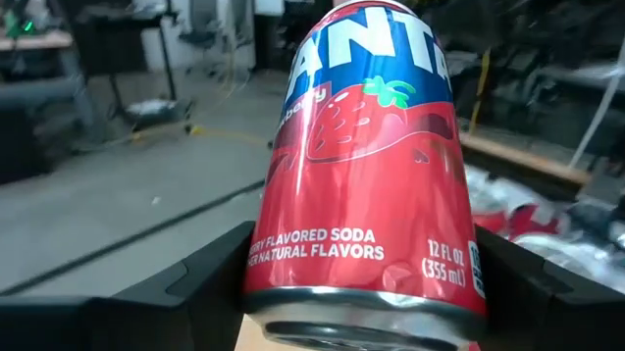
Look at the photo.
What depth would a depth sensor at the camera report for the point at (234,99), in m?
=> 3.80m
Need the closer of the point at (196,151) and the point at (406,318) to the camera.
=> the point at (406,318)
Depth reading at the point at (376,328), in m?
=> 0.06m
